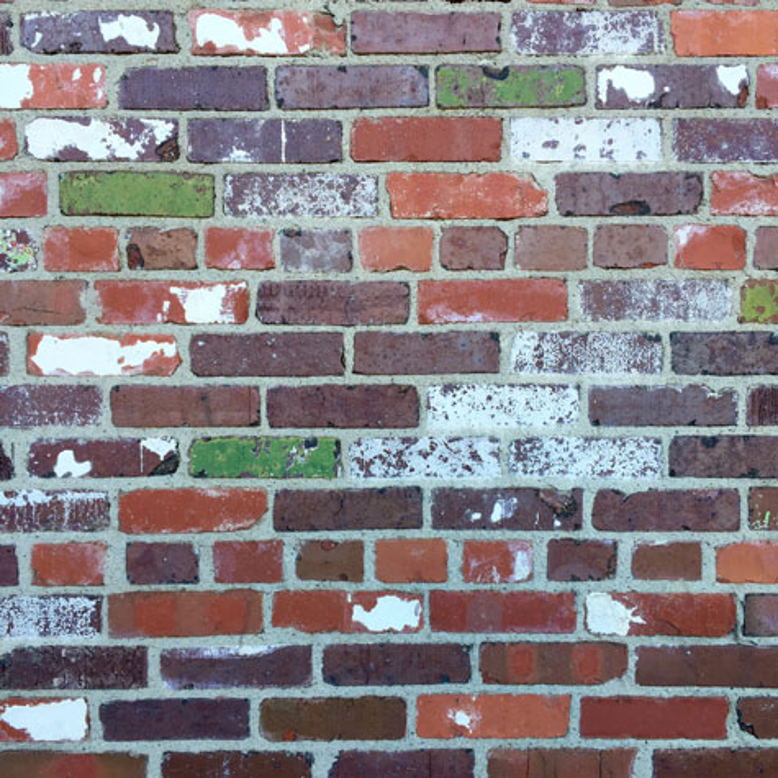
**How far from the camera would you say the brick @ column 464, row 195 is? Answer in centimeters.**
Around 153.2 centimeters.

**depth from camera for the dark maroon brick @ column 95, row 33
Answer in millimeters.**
Its depth is about 1517 millimeters.

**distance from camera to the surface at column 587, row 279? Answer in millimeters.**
1541 millimeters or so.

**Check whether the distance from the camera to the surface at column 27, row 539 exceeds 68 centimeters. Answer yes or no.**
yes

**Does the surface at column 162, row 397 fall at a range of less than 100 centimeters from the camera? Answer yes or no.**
no

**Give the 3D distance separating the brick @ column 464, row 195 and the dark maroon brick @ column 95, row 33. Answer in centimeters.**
Best guess: 51.8 centimeters.

